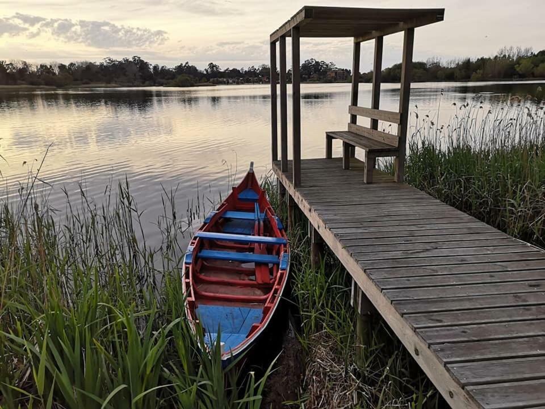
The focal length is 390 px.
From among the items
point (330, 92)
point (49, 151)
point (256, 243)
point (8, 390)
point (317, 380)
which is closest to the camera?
point (8, 390)

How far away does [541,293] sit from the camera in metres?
2.12

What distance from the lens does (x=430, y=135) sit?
1140cm

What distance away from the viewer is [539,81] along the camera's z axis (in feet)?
62.8

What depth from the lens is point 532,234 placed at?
12.4 ft

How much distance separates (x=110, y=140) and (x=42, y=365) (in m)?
12.7

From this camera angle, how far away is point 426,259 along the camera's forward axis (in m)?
2.55

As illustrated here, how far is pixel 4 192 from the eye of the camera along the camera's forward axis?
24.5ft

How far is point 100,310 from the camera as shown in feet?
8.88

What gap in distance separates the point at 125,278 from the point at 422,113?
15.2 m

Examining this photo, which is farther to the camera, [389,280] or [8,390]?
[389,280]

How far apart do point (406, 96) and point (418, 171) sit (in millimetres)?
1557

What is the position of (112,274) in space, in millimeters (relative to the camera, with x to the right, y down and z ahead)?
(-1496, 651, 3674)

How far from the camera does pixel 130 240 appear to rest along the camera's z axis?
459cm

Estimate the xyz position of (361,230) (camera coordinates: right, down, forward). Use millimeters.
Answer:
(700, 204, 3094)

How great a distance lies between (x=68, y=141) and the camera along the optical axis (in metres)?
12.8

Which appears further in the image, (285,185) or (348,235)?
(285,185)

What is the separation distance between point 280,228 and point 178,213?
9.53 feet

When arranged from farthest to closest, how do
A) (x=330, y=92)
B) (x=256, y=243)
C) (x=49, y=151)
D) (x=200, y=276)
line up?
1. (x=330, y=92)
2. (x=49, y=151)
3. (x=256, y=243)
4. (x=200, y=276)

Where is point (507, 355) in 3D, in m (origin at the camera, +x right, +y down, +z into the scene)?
(0.98, 0.63, 1.64)

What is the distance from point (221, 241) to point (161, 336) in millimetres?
2790

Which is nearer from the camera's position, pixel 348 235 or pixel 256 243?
pixel 348 235

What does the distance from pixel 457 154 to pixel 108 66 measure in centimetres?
4839
